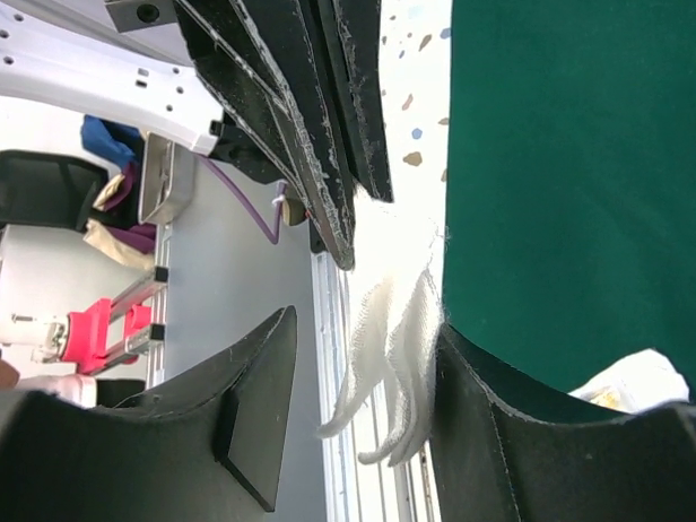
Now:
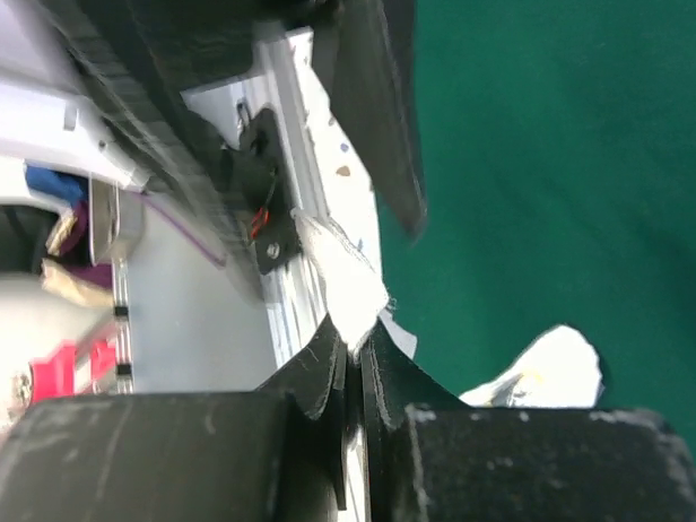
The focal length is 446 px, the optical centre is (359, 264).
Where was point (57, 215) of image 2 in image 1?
[105, 171]
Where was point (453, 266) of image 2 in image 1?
[526, 269]
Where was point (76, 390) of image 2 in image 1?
[107, 345]
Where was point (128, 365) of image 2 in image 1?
[162, 327]
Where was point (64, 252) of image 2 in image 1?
[108, 208]
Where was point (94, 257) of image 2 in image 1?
[141, 215]
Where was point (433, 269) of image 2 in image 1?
[502, 270]
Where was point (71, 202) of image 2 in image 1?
[121, 161]
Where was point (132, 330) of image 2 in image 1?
[170, 294]
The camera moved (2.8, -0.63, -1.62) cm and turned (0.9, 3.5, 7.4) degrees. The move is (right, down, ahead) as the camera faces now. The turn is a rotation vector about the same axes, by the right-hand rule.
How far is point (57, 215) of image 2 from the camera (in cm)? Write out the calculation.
In image 1: (105, 171)
Lens distortion: small
Corrected for the turn = (105, 171) rotated by (-0.9, -3.5, -7.4) degrees = (58, 211)
Parallax in y = 211 - 215 = -4 px, too small to triangulate
Depth by eye ≈ 202.8 cm
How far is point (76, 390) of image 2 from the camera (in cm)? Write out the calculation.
In image 1: (107, 345)
Lens distortion: small
Corrected for the turn = (107, 345) rotated by (-0.9, -3.5, -7.4) degrees = (83, 390)
Parallax in x = 83 - 76 = 7 px, too small to triangulate
Depth by eye ≈ 91.8 cm
